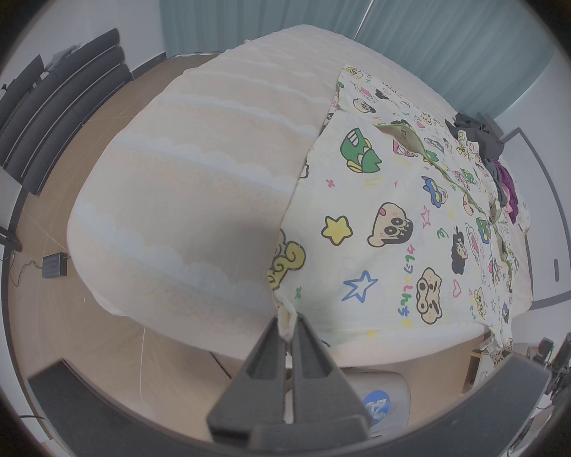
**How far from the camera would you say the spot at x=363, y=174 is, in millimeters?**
136

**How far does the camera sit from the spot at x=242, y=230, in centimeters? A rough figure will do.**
10

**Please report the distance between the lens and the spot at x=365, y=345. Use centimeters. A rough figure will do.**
10

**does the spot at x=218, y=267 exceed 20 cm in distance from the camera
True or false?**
False

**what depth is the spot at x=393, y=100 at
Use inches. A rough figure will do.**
9

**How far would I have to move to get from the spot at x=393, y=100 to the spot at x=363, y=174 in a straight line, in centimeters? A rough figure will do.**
27

